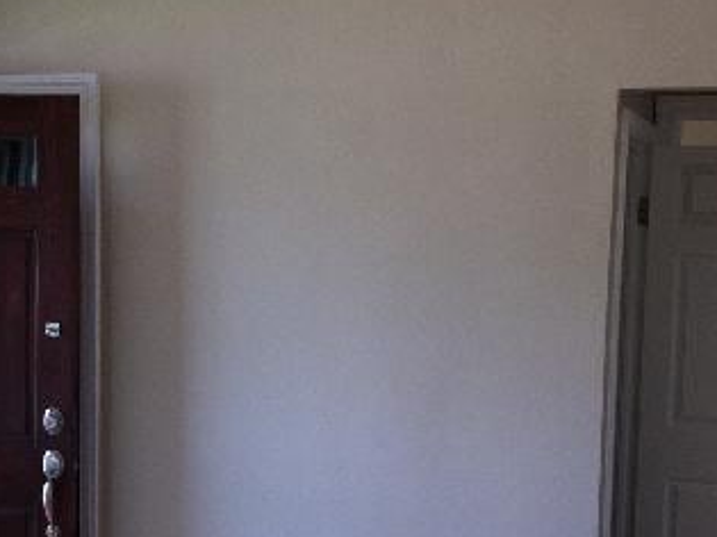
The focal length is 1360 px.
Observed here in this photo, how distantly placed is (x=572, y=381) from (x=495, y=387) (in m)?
0.22

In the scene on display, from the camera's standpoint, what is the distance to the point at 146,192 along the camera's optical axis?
4.17 m

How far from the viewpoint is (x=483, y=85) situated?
12.7ft

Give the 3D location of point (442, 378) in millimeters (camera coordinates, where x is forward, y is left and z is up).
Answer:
(3928, -242, -319)

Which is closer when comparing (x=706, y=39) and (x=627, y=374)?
(x=706, y=39)

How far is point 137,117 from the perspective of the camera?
418 centimetres

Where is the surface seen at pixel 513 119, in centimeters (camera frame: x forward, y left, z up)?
(385, -43, 41)

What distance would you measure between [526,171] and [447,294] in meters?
0.41

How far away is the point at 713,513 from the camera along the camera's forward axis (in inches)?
178

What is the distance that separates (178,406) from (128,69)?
1.04 metres

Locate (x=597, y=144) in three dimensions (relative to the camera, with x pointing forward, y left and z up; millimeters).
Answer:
(3780, -648, 334)

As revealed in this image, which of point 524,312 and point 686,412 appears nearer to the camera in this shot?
point 524,312

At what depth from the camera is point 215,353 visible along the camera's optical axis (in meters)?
4.13

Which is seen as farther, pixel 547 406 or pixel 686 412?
pixel 686 412

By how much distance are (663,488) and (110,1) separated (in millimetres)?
2393

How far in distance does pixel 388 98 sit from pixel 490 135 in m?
0.32

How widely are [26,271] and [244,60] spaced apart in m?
0.91

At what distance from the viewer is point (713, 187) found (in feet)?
14.7

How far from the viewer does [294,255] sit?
405cm

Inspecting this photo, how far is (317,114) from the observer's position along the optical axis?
158 inches

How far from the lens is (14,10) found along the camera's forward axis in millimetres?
4298
